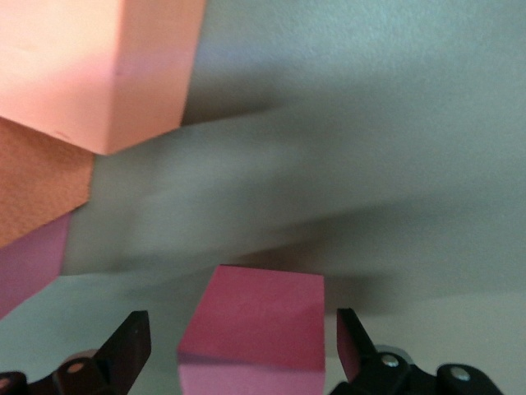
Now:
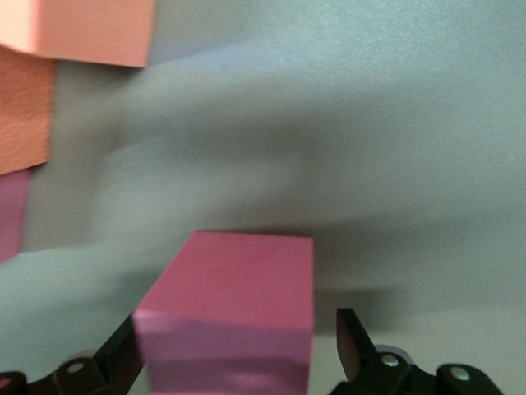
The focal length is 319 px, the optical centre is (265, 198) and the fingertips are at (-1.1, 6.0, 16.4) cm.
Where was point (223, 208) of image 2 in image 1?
[245, 242]
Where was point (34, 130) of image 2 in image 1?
[80, 177]
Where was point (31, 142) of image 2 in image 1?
[77, 188]
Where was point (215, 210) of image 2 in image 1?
[238, 243]
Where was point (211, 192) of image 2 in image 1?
[235, 229]
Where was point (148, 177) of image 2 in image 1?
[179, 216]
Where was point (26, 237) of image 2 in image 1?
[67, 263]
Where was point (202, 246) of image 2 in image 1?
[227, 282]
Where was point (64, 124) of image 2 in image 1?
[104, 170]
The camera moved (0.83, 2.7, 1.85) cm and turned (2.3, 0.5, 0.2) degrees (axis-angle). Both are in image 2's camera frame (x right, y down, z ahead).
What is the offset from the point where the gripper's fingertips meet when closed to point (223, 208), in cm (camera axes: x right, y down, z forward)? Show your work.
Same point in image 1: (245, 242)
Lens distortion: small
Corrected for the turn = (245, 242) rotated by (-2.3, -0.5, -0.2) degrees = (242, 255)
Parallax in y = 255 - 208 = 47 px
Pixels from centre = 255 - 198 = 57 px
Depth = (focal length · move down - pixels from centre · move ahead) / parallax = (319 · 2.7 - 57 · 1.85) / 47 = (861.3 - 105.45) / 47 = 755.85 / 47 = 16.1 cm
Right of the camera = (x - centre x) · depth / focal length = (223 - 265) · 16.1 / 319 = -2.1 cm
Down from the camera = (y - centre y) · depth / focal length = (208 - 198) · 16.1 / 319 = 0.5 cm
From the fingertips = (right, down, depth) - fingertips = (-2.1, 0.5, 16.1) - (-1.1, 6.0, 16.4) = (-1.0, -5.5, -0.3) cm
If I closed now, would that point be between the fingertips? no
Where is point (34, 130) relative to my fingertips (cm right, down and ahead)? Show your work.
Same point in image 1: (80, 177)
Lens distortion: small
Corrected for the turn = (80, 177) rotated by (-2.3, -0.5, -0.2) degrees = (77, 190)
Parallax in y = 190 - 130 = 60 px
Pixels from centre = 190 - 198 = -8 px
Depth = (focal length · move down - pixels from centre · move ahead) / parallax = (319 · 2.7 - (-8) · 1.85) / 60 = (861.3 - (-14.8)) / 60 = 876.1 / 60 = 14.6 cm
Right of the camera ≈ -10.7 cm
Down from the camera ≈ -3.2 cm
From the fingertips = (right, down, depth) - fingertips = (-10.7, -3.2, 14.6) - (-1.1, 6.0, 16.4) = (-9.6, -9.2, -1.8) cm
If I closed now, would that point be between the fingertips? no
